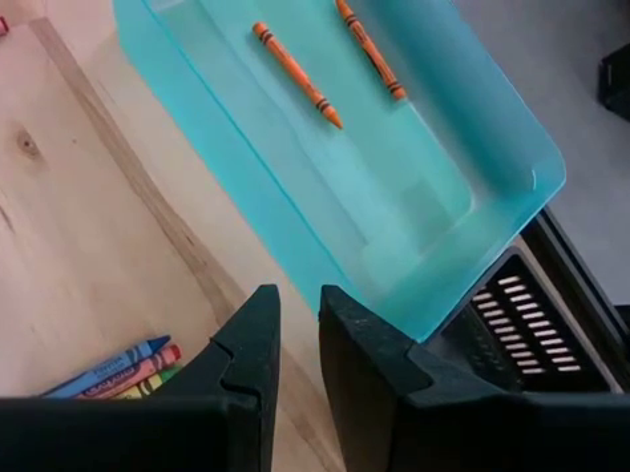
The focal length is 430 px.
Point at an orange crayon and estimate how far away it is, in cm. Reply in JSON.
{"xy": [293, 68], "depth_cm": 29.3}
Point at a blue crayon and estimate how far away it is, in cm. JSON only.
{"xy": [145, 350], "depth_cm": 22.1}
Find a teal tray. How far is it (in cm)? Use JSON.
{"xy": [388, 204], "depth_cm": 30.2}
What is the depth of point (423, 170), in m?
0.320
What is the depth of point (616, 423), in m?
0.035
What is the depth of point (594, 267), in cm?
162.5
